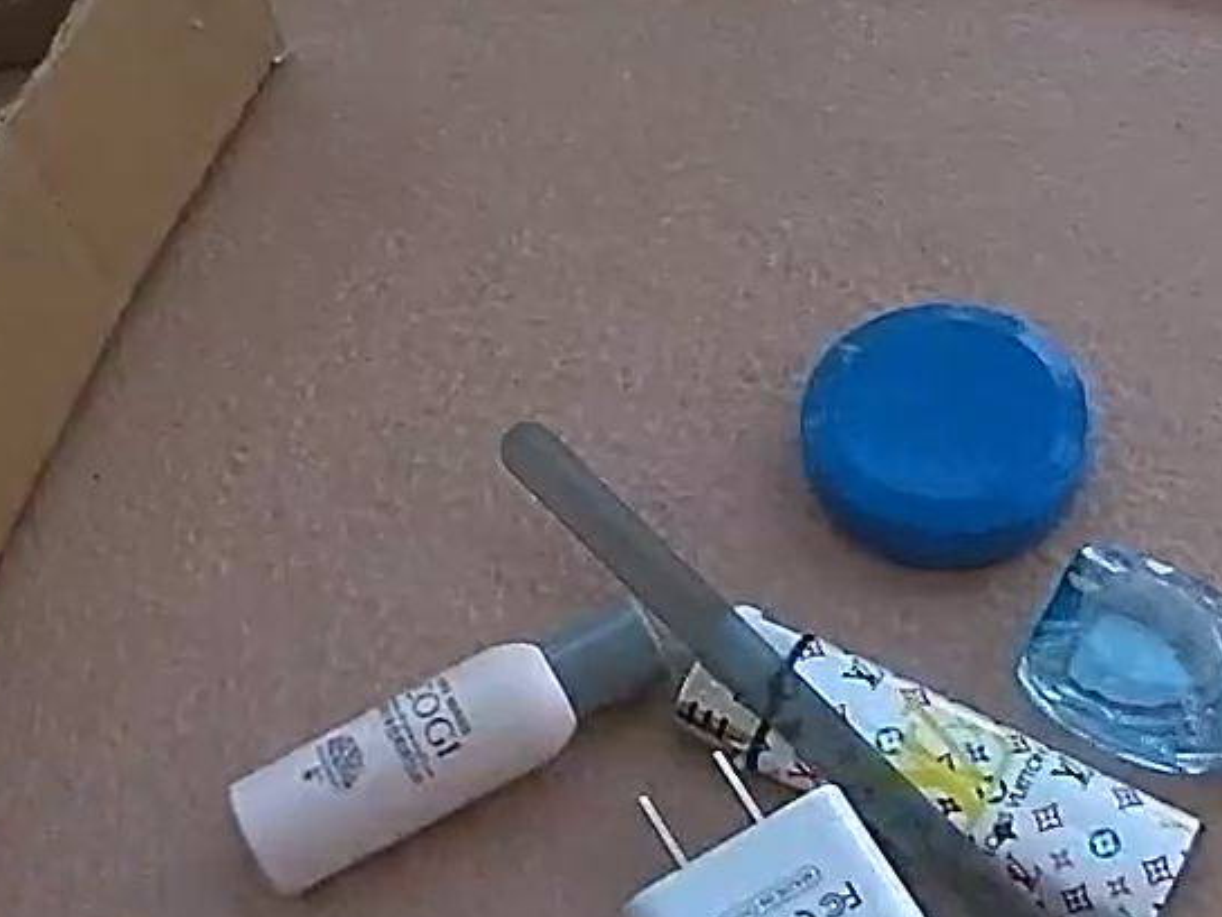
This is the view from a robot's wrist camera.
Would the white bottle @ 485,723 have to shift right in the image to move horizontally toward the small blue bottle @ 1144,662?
yes

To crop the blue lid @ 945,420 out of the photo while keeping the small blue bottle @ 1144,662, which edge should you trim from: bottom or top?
top

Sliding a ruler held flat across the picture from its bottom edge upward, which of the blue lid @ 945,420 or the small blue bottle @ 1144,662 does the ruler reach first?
the small blue bottle

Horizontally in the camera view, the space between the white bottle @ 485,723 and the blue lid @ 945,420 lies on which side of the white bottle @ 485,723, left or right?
right

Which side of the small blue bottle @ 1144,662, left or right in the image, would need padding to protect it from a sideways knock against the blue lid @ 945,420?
left

